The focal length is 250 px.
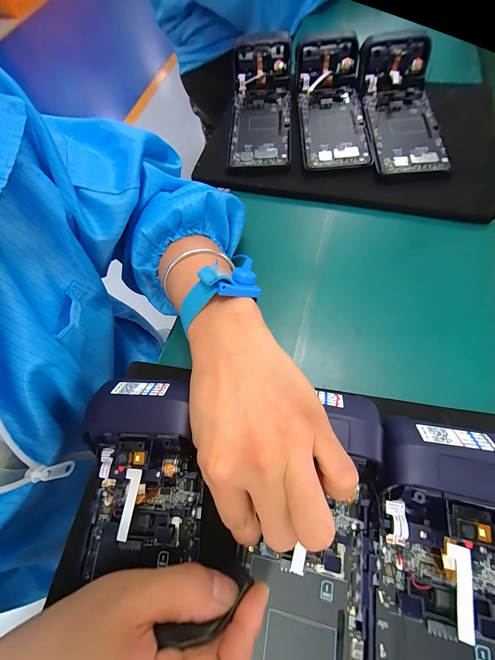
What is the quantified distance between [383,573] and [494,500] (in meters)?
0.079

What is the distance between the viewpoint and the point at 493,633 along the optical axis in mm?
135

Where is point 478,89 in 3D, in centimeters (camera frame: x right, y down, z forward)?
(29.1, -30.2, 31.9)

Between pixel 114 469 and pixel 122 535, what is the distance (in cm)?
3.9

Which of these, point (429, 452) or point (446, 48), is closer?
point (429, 452)

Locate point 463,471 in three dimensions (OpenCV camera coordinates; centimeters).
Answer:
(11.6, 7.6, 13.6)

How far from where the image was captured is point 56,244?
182mm

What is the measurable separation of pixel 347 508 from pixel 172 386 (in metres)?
0.144

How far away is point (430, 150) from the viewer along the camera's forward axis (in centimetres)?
28.2

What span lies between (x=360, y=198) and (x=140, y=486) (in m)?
0.344

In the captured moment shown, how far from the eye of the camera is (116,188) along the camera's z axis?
0.204 meters

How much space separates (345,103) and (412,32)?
0.101m

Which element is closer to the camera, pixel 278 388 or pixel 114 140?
pixel 278 388

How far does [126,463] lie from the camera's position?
163mm

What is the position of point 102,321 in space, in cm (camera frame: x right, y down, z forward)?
(-12.8, -0.7, 22.5)

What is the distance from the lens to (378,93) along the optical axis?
12.67 inches

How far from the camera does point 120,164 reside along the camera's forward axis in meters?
0.213

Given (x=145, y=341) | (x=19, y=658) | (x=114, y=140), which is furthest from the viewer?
(x=145, y=341)

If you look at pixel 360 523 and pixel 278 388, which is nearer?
pixel 278 388

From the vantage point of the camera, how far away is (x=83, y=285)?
0.205m

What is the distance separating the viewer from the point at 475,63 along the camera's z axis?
0.357m

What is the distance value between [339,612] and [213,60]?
2.995 feet

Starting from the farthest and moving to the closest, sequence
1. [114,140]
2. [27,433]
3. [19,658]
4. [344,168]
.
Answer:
[344,168] → [114,140] → [27,433] → [19,658]
